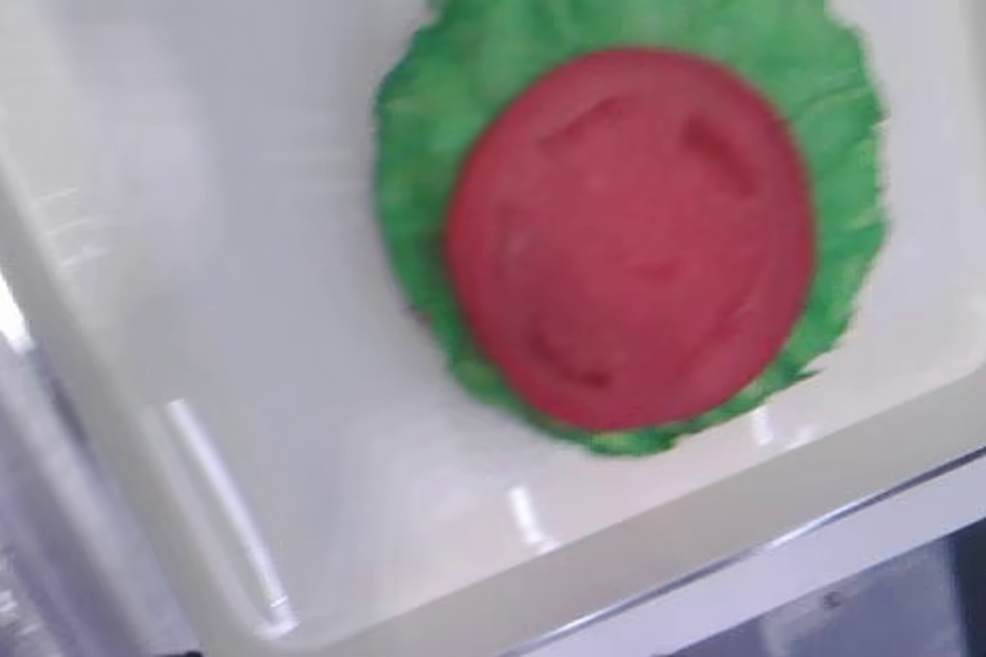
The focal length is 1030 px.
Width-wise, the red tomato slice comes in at seventy-nine millimetres.
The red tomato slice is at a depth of two hundred fifteen millimetres.
